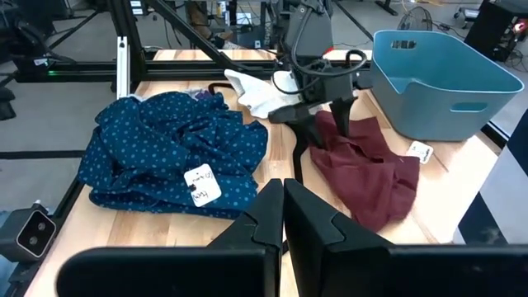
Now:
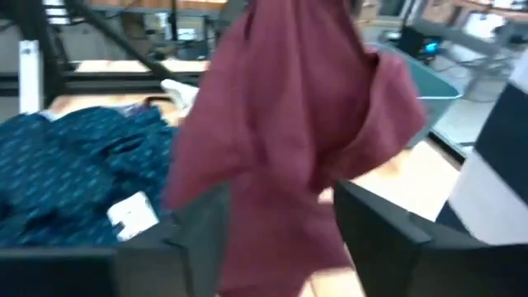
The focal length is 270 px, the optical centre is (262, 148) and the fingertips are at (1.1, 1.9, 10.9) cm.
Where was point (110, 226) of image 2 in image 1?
[185, 186]
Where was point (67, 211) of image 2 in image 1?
[157, 172]
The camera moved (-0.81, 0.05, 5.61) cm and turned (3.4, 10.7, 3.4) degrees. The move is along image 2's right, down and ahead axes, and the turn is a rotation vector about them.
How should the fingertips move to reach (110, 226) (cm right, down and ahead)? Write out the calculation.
Match in image 1: (185, 186)
Lens distortion: small
Corrected for the turn = (185, 186) rotated by (-3.4, -10.7, -3.4) degrees = (129, 213)
Parallax in x = 129 - 110 = 19 px
Pixels from centre = 129 - 262 = -133 px
Depth = (focal length * move right - pixels from centre * move ahead) / parallax = (270 * (-0.81) - (-133) * 5.61) / 19 = (-218.7 - (-746.13)) / 19 = 527.43 / 19 = 27.8 cm
Right of the camera ≈ -15.9 cm
Down from the camera ≈ 8.0 cm
Offset = (right, down, depth) - fingertips = (-15.9, 8.0, 27.8) - (1.1, 1.9, 10.9) = (-17.0, 6.1, 16.9) cm
If I closed now, would that point be between the fingertips? no
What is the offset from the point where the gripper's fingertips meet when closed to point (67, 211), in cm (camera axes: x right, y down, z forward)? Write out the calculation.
Match in image 1: (157, 172)
Lens distortion: small
Corrected for the turn = (157, 172) rotated by (-3.4, -10.7, -3.4) degrees = (95, 200)
Parallax in x = 95 - 67 = 28 px
Pixels from centre = 95 - 262 = -167 px
Depth = (focal length * move right - pixels from centre * move ahead) / parallax = (270 * (-0.81) - (-167) * 5.61) / 28 = (-218.7 - (-936.87)) / 28 = 718.17 / 28 = 25.6 cm
Right of the camera ≈ -18.8 cm
Down from the camera ≈ 6.0 cm
Offset = (right, down, depth) - fingertips = (-18.8, 6.0, 25.6) - (1.1, 1.9, 10.9) = (-19.9, 4.1, 14.7) cm
If I closed now, would that point be between the fingertips? no
